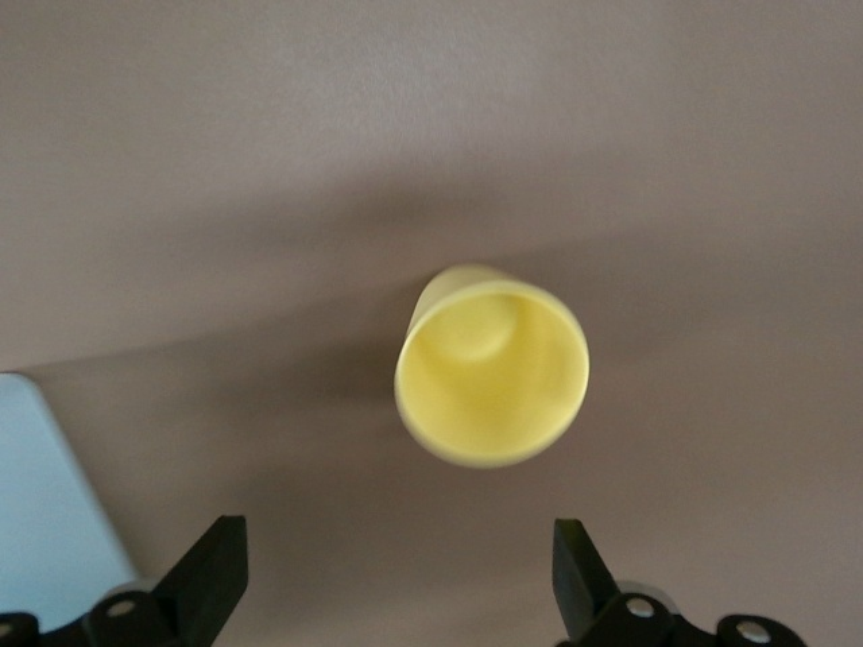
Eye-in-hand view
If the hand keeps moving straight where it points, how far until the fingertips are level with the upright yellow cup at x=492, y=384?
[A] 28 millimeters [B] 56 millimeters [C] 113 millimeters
C
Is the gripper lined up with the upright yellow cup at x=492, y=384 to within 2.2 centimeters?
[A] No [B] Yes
A
